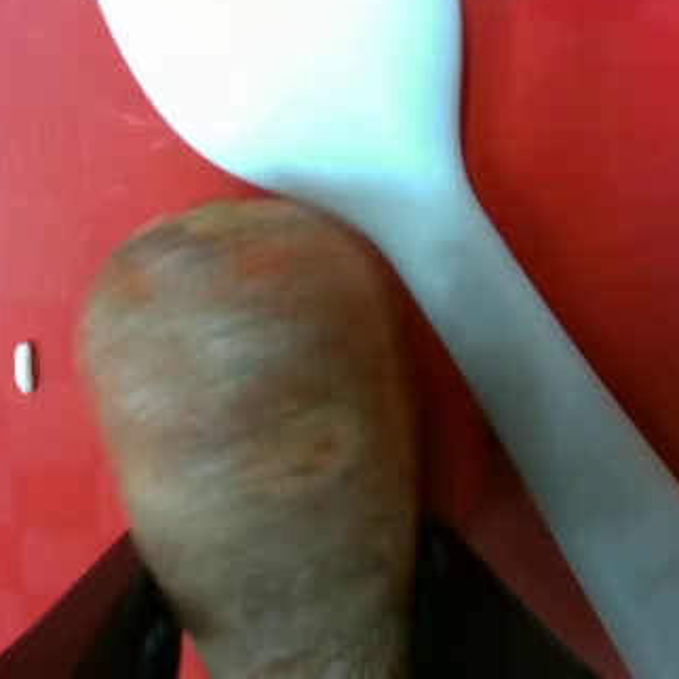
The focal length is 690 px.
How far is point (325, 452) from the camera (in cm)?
6.8
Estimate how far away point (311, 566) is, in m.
0.069
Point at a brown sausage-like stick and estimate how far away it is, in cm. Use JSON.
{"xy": [243, 365], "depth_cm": 6.7}
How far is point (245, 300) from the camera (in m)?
0.068
